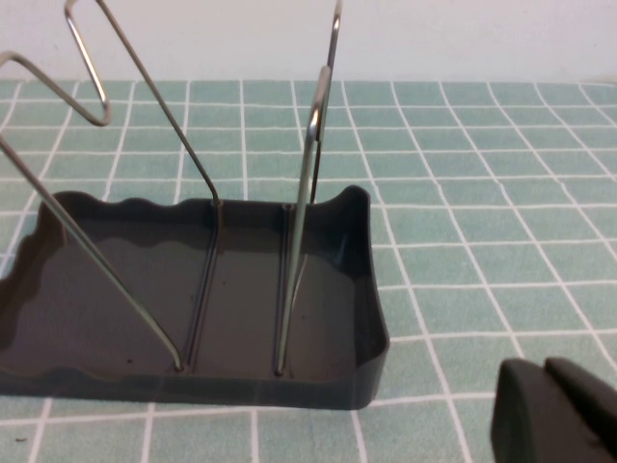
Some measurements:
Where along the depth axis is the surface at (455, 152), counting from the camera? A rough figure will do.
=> 50 centimeters.
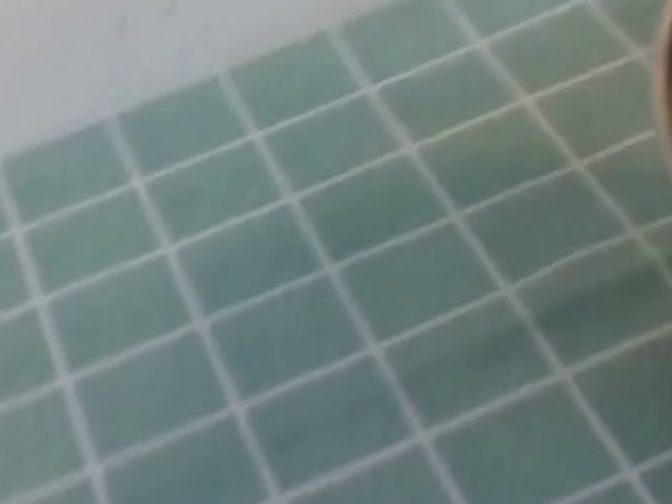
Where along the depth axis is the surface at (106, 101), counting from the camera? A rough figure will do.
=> 59 centimeters.
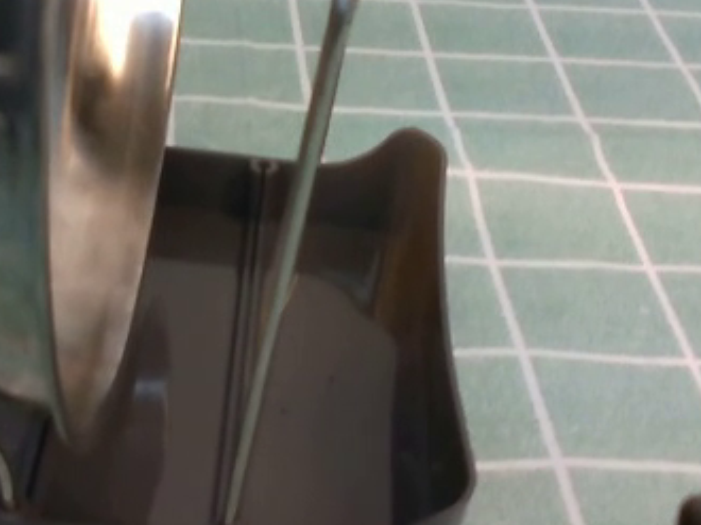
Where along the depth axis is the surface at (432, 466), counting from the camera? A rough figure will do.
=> 34 centimeters.
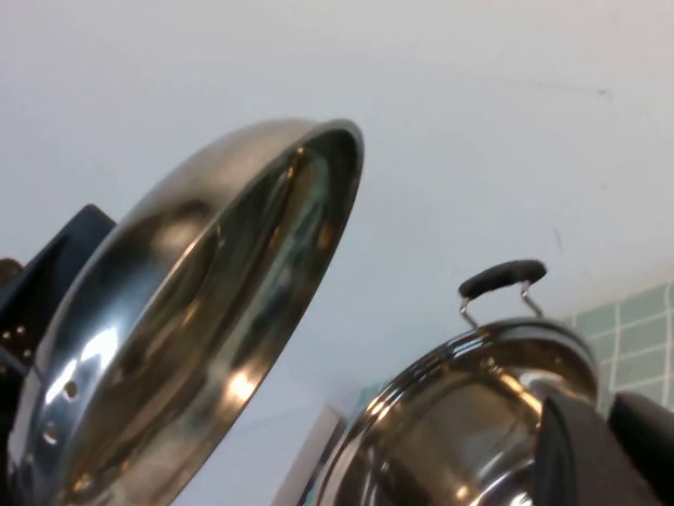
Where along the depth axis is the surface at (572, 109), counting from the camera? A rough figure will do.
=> 56 centimeters.
